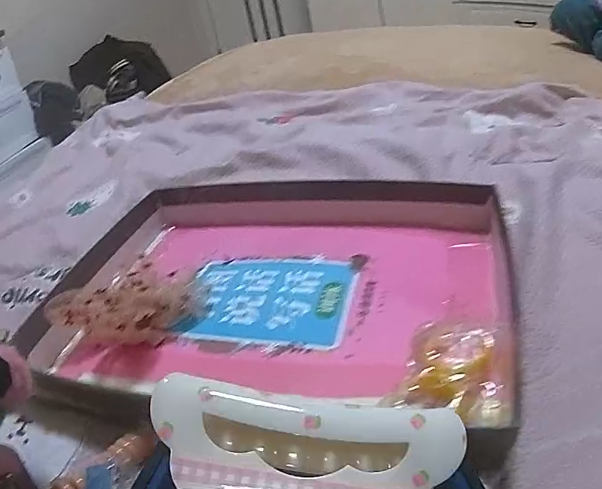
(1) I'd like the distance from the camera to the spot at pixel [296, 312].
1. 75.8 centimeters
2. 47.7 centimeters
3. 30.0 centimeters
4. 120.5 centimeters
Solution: 3. 30.0 centimeters
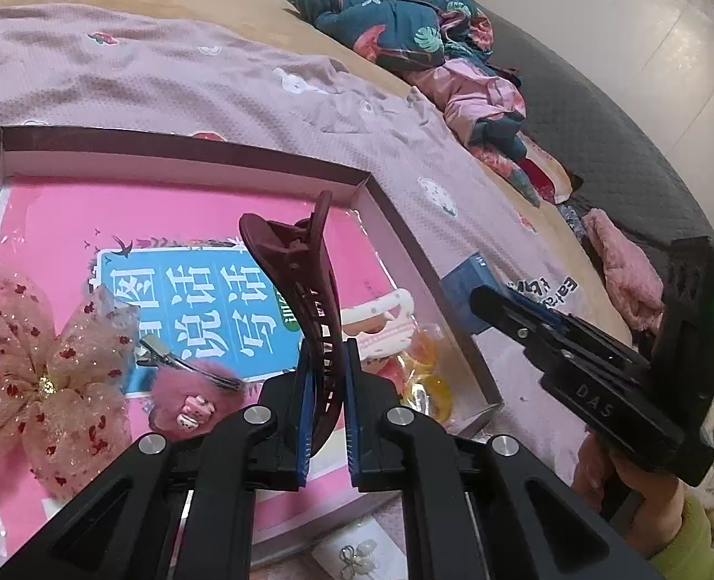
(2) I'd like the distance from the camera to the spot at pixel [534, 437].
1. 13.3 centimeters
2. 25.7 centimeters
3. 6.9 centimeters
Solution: 2. 25.7 centimeters
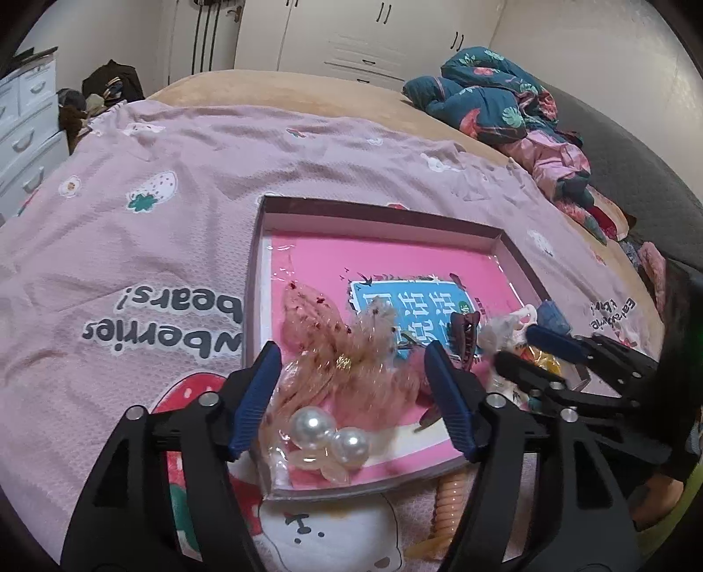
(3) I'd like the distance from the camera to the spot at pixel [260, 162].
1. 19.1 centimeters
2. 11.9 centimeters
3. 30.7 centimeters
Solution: 3. 30.7 centimeters
